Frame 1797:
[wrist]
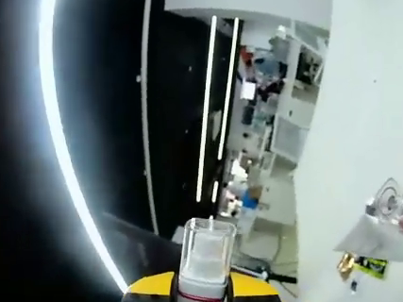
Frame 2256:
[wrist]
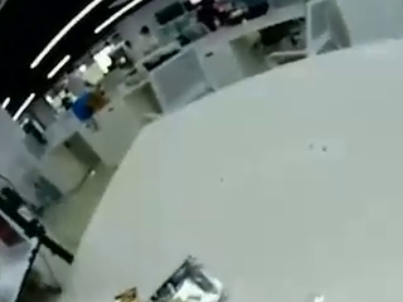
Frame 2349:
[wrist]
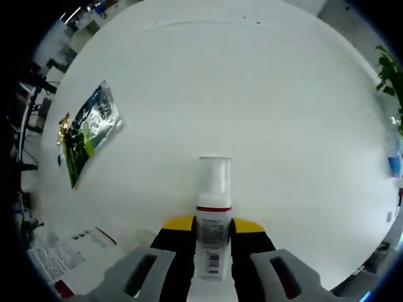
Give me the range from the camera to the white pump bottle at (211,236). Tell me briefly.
Roughly 0.09 m from the viewpoint.

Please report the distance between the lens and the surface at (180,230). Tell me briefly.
Looks like 0.08 m.

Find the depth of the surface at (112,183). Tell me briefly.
0.13 m, roughly.

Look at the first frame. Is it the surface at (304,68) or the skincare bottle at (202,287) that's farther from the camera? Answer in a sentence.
The surface at (304,68) is deeper.

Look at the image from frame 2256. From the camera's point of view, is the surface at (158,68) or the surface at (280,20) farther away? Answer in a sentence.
The surface at (280,20) is more distant.

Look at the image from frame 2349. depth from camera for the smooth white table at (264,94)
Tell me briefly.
Depth: 0.14 m.

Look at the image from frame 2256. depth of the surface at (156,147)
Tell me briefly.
Approximately 0.93 m.

